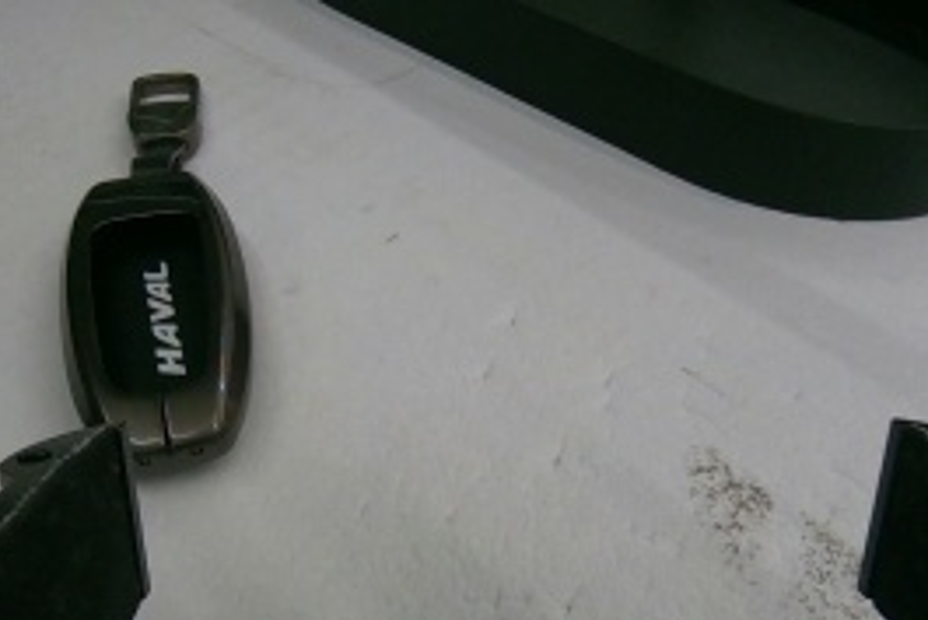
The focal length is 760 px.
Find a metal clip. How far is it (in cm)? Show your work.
Position in the image: (166, 96)
Opposite edges: (131, 124), (197, 124)
Size in pixels = 197 - 131 = 66 px
Actual size ≈ 2.0 cm
Distance = focal length · actual size / size in pixels = 760 · 2.0 / 66 = 23.0 cm
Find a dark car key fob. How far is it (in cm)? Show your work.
Position in the image: (155, 271)
Opposite edges: (68, 269), (243, 269)
Size in pixels = 243 - 68 = 175 px
Actual size ≈ 4.0 cm
Distance = focal length · actual size / size in pixels = 760 · 4.0 / 175 = 17.4 cm
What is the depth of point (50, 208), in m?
0.209
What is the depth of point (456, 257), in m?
0.202
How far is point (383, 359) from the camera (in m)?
0.180
